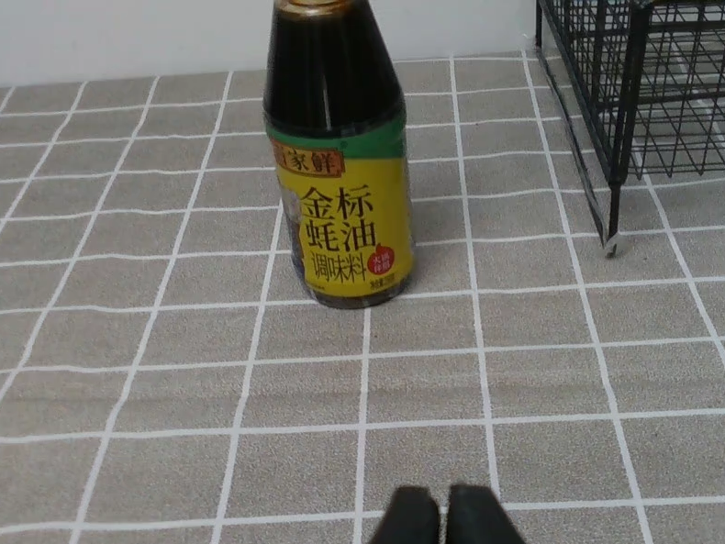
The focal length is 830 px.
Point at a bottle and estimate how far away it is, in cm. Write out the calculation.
Location: (333, 99)
Opposite edges: (273, 157), (405, 149)
Apparent size = sqrt((405 - 273)**2 + (157 - 149)**2) = 132 px
Actual size ~ 5.2 cm
Depth = focal length * actual size / apparent size = 830 * 5.2 / 132 = 32.7 cm
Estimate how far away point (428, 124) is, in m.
0.489
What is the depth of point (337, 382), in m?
0.332
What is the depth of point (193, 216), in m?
0.427
